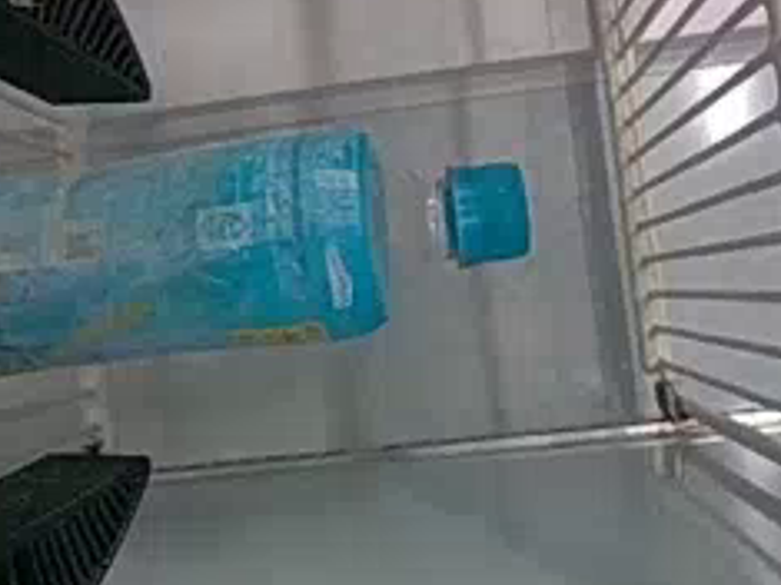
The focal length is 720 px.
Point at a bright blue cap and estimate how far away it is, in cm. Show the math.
Position in the image: (490, 214)
Edge pixels: (486, 164), (486, 260)
Span in the image = 260 - 164 = 96 px
Real span ≈ 2.8 cm
Depth = focal length × real span / span in the image = 720 × 2.8 / 96 = 21.0 cm
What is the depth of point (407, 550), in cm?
21.7
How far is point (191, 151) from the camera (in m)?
0.22
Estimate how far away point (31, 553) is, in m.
0.12
